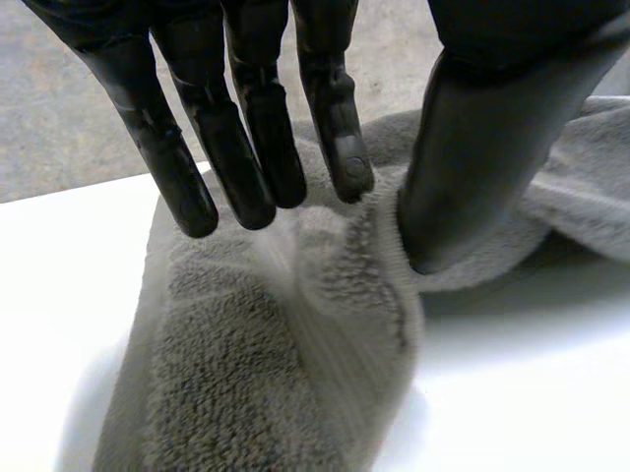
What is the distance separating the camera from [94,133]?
54.9 centimetres

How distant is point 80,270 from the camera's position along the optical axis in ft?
1.225

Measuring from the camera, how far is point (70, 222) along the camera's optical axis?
463 mm

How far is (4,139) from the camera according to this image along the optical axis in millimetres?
507

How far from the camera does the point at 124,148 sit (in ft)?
1.878

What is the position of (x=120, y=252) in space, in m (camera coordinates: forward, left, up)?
(0.399, 0.203, -0.013)

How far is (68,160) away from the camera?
54.5cm

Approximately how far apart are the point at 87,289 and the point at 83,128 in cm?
30.6

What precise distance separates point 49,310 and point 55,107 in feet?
1.098

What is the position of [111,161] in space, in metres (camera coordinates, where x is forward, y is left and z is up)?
(0.570, 0.303, 0.115)

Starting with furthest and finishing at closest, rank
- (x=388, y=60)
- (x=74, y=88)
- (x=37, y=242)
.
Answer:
(x=388, y=60), (x=74, y=88), (x=37, y=242)

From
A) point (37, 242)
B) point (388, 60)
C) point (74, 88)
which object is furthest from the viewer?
point (388, 60)

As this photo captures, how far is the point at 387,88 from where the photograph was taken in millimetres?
743

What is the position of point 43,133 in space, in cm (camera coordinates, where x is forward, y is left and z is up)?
(52.4, 37.2, 14.5)

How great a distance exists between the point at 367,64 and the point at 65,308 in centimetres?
62.2

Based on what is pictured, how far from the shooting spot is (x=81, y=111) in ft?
1.755

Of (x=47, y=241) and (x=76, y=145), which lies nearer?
(x=47, y=241)

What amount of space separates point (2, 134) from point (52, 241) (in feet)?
0.658

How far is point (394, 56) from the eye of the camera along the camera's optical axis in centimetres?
72.9

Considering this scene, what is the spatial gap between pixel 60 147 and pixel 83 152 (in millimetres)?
28

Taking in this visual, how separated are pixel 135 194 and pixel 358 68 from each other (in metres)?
0.447

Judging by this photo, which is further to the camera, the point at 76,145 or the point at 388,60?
the point at 388,60
